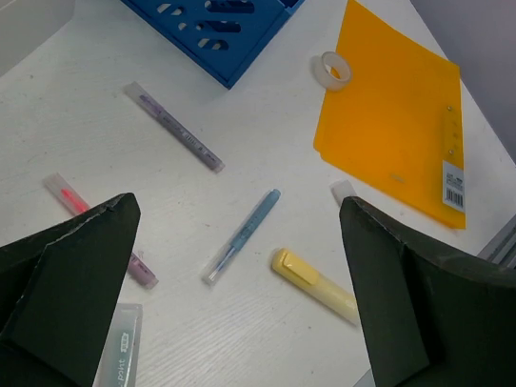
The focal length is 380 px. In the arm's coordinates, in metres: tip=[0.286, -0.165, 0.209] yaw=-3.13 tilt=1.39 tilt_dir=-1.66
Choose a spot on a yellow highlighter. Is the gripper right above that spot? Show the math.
Yellow highlighter: at (287, 263)
Going straight down, the gripper lands at: (135, 279)
Offset right in the picture ≈ 0.136 m
Offset up in the picture ≈ 0.025 m
Picture right, in the arm's axes = (cos(yaw), sin(yaw)) = (cos(-3.13), sin(-3.13)) = (-1.000, -0.012)
Picture up, in the arm's axes = (-sin(yaw), cos(yaw)) = (0.012, -1.000)
Move = offset right × picture right + offset up × picture up = 0.136 × (-1.000, -0.012) + 0.025 × (0.012, -1.000) = (-0.136, -0.027) m
Goal = tip + move = (0.286, -0.165) + (-0.136, -0.027) = (0.150, -0.192) m
Length of the move = √((-0.136)² + (-0.027)²) = 0.139 m
Lined up (within 0.02 m)? 0.139 ≥ 0.02, so no
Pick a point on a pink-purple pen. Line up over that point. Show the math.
Pink-purple pen: at (55, 182)
Going straight down, the gripper lands at: (135, 279)
Offset right in the picture ≈ -0.074 m
Offset up in the picture ≈ 0.069 m
Picture right, in the arm's axes = (cos(yaw), sin(yaw)) = (cos(-3.13), sin(-3.13)) = (-1.000, -0.012)
Picture up, in the arm's axes = (-sin(yaw), cos(yaw)) = (0.012, -1.000)
Move = offset right × picture right + offset up × picture up = -0.074 × (-1.000, -0.012) + 0.069 × (0.012, -1.000) = (0.075, -0.068) m
Goal = tip + move = (0.286, -0.165) + (0.075, -0.068) = (0.361, -0.233) m
Length of the move = √(0.075² + (-0.068)²) = 0.101 m
Lined up before moving (within 0.02 m)? 0.101 ≥ 0.02, so no
